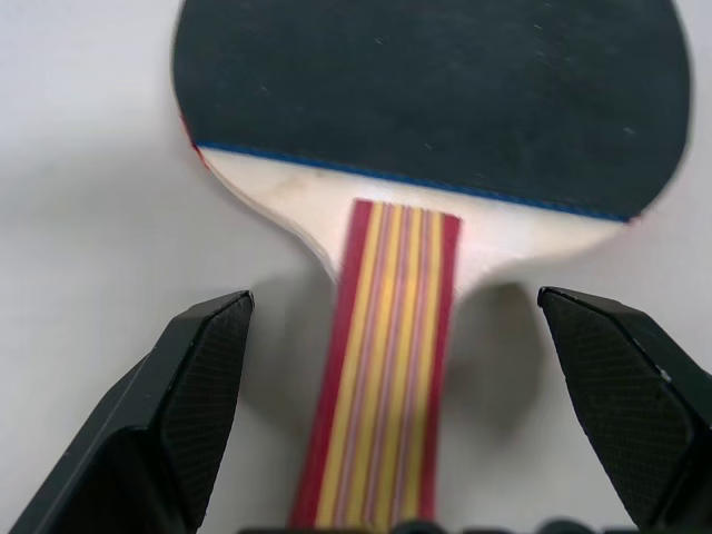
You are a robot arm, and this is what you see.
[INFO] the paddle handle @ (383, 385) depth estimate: 8.9 centimeters
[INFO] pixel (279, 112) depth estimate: 11.6 centimeters
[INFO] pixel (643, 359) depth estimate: 6.8 centimeters
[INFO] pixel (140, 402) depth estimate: 6.1 centimeters
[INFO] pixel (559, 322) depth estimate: 9.4 centimeters
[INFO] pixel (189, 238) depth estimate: 12.0 centimeters
